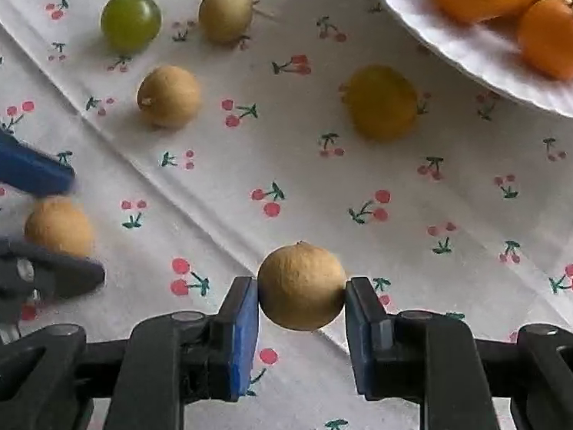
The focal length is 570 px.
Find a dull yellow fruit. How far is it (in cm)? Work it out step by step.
Location: (170, 97)
Opposite edges: (147, 75), (192, 119)
Apparent span = sqrt((192 - 147)**2 + (119 - 75)**2) = 63 px
Physical span ~ 2.6 cm
Depth = focal length * physical span / apparent span = 570 * 2.6 / 63 = 23.5 cm
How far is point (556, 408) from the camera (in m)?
0.067
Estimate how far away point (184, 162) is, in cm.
22.9
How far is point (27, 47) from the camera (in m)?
0.251
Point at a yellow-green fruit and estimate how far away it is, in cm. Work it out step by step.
Location: (226, 13)
Opposite edges: (199, 13), (252, 13)
Apparent span = 252 - 199 = 53 px
Physical span ~ 2.4 cm
Depth = focal length * physical span / apparent span = 570 * 2.4 / 53 = 25.8 cm
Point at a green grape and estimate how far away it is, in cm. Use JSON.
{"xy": [132, 17], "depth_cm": 24.1}
